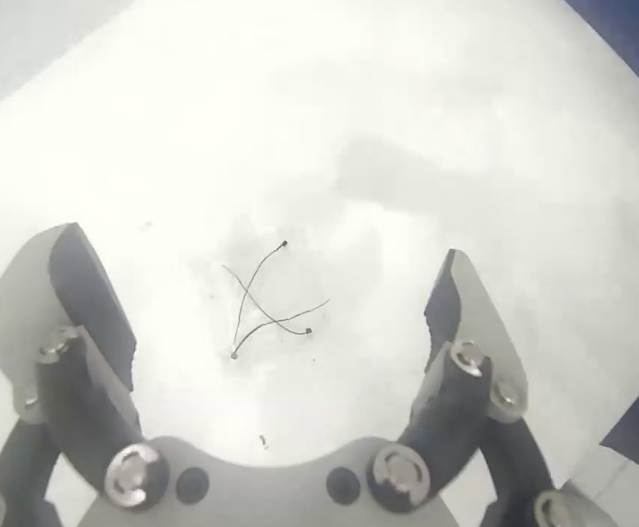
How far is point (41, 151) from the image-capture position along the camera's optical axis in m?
0.29

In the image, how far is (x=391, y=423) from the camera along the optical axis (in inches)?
12.55

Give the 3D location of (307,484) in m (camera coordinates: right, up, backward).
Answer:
(-0.002, -0.036, -0.059)

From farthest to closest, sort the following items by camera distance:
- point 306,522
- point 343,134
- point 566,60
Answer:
point 566,60 → point 343,134 → point 306,522

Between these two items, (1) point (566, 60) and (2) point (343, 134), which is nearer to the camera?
(2) point (343, 134)

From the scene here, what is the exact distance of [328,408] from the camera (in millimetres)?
312

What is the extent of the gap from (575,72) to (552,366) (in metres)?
0.29

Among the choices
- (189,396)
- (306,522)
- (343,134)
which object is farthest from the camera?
(343,134)

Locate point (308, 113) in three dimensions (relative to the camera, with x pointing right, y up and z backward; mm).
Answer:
(-9, 140, -326)

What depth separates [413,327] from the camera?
12.88 inches

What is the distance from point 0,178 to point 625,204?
1.954 feet

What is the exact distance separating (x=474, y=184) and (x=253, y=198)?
0.20m

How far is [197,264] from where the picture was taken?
0.994ft

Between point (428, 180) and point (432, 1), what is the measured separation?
0.619 feet

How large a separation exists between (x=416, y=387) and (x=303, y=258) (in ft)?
0.48

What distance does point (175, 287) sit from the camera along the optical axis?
0.980 feet

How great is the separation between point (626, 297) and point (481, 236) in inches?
6.09

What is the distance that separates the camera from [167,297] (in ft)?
0.97

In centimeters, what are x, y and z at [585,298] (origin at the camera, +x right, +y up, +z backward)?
(24.5, -3.2, -35.3)

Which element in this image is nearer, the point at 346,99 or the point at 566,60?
the point at 346,99

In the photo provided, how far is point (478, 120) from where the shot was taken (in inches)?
13.77

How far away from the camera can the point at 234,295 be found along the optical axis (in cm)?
30.6

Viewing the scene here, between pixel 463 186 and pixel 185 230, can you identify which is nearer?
pixel 185 230
